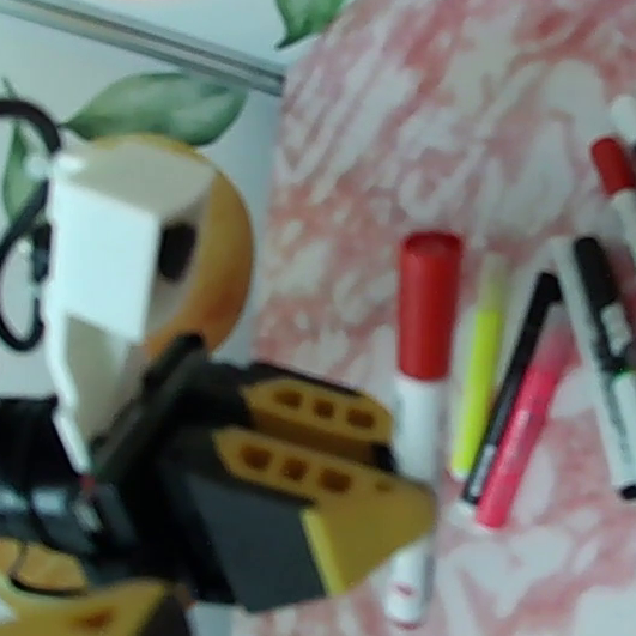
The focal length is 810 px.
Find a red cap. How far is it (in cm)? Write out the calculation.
Position in the image: (430, 255)
Edge pixels: (421, 380), (432, 232)
Size in pixels = √((432 − 421)² + (380 − 232)²) = 148 px
True size ≈ 4.0 cm
Distance from the camera = focal length × true size ÷ size in pixels = 810 × 4.0 ÷ 148 = 21.9 cm
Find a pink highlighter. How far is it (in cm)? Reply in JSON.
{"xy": [558, 345], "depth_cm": 41.2}
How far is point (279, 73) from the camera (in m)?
0.990
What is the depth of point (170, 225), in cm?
20.0
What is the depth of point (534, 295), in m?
0.426
